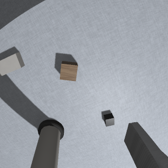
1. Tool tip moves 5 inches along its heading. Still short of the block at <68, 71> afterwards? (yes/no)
Yes.
